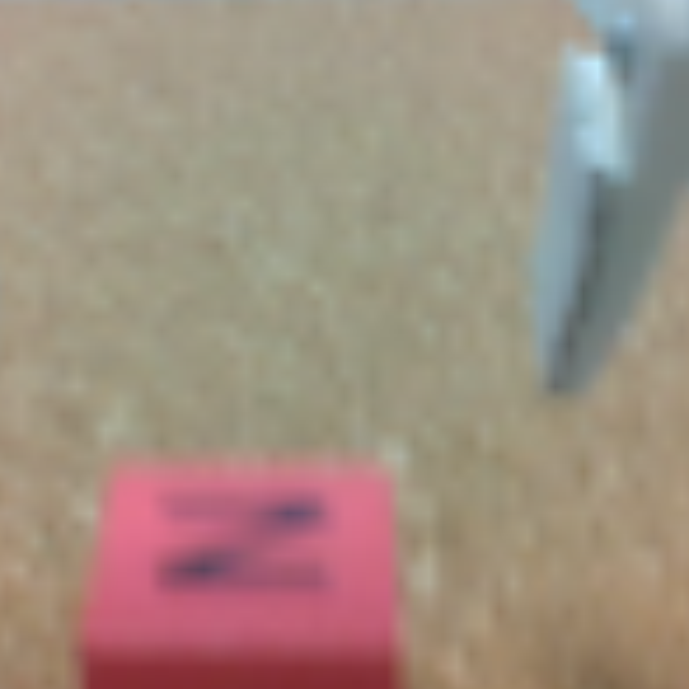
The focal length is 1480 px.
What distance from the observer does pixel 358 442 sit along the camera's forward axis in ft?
0.825

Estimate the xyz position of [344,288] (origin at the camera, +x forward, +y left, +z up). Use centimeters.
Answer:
(30.0, 0.0, 1.1)

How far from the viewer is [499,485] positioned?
0.793 ft

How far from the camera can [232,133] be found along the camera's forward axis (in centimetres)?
37.2

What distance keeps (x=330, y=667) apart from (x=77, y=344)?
137 millimetres

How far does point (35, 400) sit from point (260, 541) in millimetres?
105

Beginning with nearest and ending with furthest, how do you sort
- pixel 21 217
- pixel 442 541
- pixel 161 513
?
pixel 161 513 < pixel 442 541 < pixel 21 217

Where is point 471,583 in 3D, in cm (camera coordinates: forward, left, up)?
(22.1, -1.9, -3.5)

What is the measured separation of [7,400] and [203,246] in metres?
0.069

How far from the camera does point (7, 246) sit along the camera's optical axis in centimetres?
31.6

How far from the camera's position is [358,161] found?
358 mm

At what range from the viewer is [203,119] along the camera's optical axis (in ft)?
1.244

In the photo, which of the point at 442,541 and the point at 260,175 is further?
the point at 260,175

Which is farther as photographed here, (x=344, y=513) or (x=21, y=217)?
(x=21, y=217)

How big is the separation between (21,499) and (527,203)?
0.147 metres

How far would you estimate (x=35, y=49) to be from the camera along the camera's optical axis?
16.67 inches

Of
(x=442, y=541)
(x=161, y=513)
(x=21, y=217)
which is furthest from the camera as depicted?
(x=21, y=217)

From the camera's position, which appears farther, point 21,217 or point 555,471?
point 21,217

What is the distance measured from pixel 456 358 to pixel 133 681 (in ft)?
0.425

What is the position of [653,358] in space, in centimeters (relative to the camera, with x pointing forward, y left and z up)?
(27.7, -5.7, -0.3)

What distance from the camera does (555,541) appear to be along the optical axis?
0.230m

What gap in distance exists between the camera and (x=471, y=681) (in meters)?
0.203

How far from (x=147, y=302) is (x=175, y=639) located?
5.67 inches
